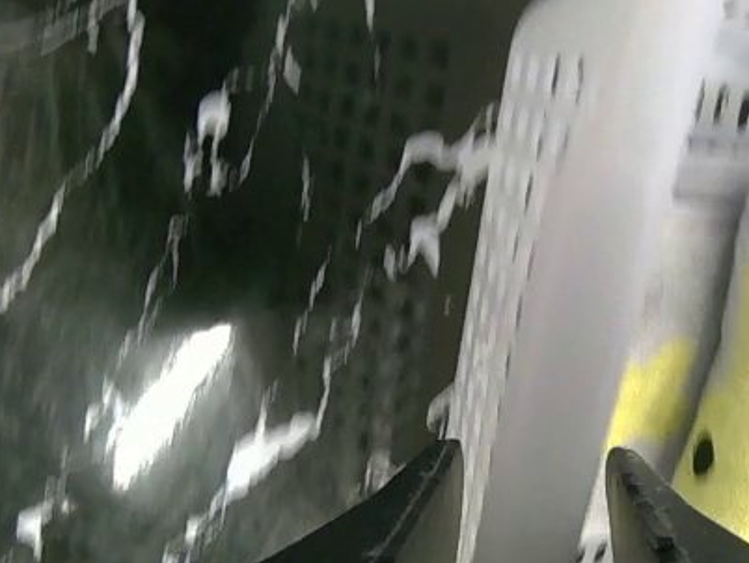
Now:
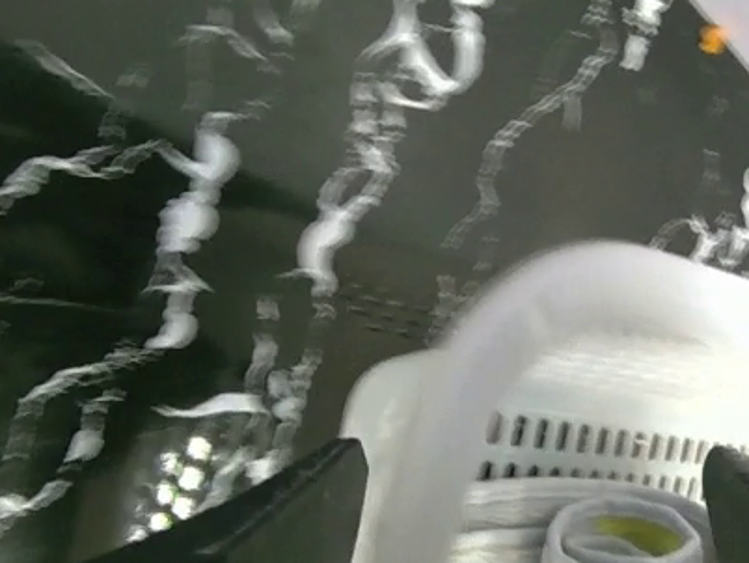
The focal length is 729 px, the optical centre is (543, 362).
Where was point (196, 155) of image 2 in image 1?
out of view
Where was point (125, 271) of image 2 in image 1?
out of view
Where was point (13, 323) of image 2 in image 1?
out of view
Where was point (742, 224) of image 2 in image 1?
out of view
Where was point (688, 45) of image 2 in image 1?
out of view
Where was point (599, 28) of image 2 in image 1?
out of view
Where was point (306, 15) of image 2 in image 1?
out of view
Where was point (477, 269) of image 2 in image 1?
out of view
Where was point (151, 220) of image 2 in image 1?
out of view
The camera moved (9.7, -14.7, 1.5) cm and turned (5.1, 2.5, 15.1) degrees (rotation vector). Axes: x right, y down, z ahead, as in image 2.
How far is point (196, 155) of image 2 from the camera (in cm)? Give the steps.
In image 1: out of view, so can't triangulate
Depth by eye ≈ 17.0 cm
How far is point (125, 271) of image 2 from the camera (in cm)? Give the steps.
In image 1: out of view, so can't triangulate
Depth by eye ≈ 16.6 cm
